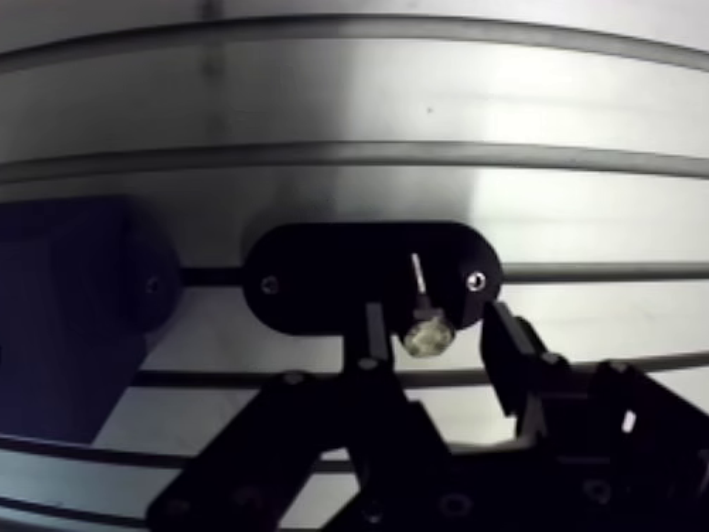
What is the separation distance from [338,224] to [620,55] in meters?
0.139

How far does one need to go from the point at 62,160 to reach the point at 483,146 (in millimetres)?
178

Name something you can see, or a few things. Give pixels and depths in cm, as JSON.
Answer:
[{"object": "slotted table", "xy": [450, 112], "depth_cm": 20.2}, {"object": "black oval holder", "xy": [324, 276], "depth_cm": 21.3}, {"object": "dark blue block", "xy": [43, 304], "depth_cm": 15.0}]

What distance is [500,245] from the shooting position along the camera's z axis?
0.220 meters

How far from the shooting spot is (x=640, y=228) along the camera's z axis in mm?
220

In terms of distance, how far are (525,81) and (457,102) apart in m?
0.030

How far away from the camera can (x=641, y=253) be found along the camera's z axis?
223mm

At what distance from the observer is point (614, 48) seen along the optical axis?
0.200 m

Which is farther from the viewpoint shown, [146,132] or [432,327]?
[146,132]

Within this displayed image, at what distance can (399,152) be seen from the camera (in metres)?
0.212

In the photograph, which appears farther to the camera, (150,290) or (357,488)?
(357,488)

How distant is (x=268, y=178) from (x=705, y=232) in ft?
0.666

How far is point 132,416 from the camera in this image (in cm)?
24.4

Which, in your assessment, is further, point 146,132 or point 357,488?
point 357,488

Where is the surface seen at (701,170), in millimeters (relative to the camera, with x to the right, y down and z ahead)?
(165, -46, 218)

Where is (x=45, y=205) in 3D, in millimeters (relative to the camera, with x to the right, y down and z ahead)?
(-124, -25, 192)

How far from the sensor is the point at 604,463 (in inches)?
3.50

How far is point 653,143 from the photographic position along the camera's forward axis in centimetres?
20.7
